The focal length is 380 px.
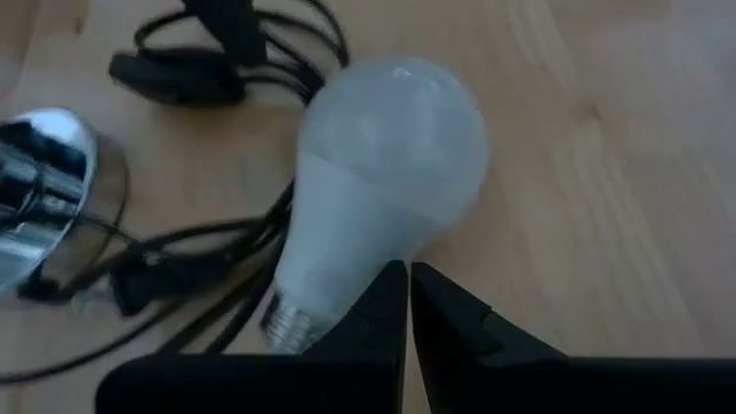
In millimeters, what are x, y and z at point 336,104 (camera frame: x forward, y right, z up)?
(116, -10, 32)

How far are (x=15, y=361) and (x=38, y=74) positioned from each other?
0.179 meters

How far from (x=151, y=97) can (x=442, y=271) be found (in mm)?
169

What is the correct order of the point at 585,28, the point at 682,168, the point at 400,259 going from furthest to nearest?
the point at 585,28 → the point at 682,168 → the point at 400,259

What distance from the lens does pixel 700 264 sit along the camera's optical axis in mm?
124

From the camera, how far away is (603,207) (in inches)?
5.39

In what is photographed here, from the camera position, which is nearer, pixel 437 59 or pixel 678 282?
pixel 678 282

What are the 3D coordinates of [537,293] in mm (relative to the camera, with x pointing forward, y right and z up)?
(131, 59, -31)

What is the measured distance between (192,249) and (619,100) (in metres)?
0.190

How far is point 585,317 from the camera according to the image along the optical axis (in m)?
0.125

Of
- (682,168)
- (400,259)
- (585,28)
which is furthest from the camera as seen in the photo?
(585,28)

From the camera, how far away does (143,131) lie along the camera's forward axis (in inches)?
7.93

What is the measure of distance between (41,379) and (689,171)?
0.896 ft

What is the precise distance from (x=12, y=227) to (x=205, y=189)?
8.6 centimetres

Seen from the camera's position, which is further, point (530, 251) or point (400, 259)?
point (530, 251)

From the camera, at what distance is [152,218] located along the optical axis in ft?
0.585

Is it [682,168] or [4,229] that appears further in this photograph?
[4,229]

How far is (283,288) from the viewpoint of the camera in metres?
0.117

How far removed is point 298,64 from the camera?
18.9 centimetres

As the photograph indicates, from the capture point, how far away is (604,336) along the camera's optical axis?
12.2 cm

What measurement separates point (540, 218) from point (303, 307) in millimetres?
92

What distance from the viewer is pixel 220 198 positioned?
0.174 metres

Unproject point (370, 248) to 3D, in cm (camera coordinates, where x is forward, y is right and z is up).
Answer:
(11.1, 0.1, -1.2)
